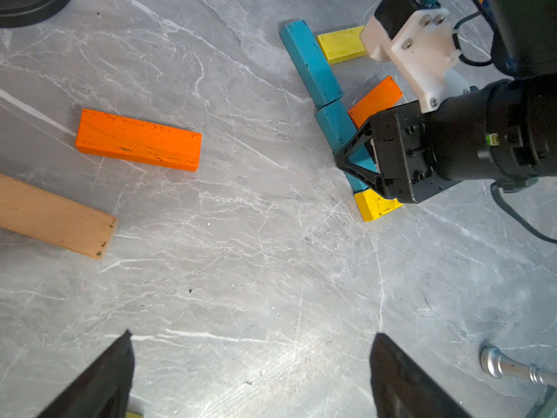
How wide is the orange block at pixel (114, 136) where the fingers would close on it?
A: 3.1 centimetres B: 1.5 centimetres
A: 3.1 centimetres

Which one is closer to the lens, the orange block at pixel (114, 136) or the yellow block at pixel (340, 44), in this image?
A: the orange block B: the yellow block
A: the orange block

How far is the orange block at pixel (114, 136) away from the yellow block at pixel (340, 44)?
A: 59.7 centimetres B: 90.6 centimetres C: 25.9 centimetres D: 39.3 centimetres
C: 25.9 centimetres

